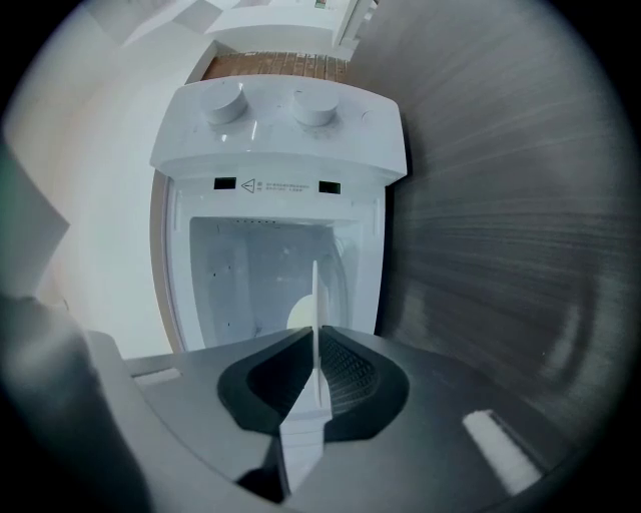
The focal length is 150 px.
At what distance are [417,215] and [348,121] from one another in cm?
11.2

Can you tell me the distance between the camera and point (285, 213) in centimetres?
14.6

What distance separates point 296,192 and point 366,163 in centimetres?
7.1

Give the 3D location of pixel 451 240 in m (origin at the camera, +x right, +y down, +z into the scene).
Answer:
(0.105, -0.011, 0.099)

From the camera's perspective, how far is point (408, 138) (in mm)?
133

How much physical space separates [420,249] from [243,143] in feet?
0.601

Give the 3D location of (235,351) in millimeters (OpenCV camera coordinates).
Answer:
(-42, 48, 62)

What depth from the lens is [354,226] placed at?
0.569ft

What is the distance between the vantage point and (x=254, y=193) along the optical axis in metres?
0.135

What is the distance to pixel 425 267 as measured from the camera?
0.126 meters

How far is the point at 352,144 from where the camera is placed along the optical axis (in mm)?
114

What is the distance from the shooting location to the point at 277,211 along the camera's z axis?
14.4 cm

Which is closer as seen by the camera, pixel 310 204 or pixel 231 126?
pixel 231 126

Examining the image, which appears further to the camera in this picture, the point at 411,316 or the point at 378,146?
the point at 411,316

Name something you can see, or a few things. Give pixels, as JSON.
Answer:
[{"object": "plate", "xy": [316, 300]}]

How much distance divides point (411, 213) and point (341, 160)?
91 mm

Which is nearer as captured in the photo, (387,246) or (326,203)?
(326,203)

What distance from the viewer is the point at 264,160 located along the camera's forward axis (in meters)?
0.114
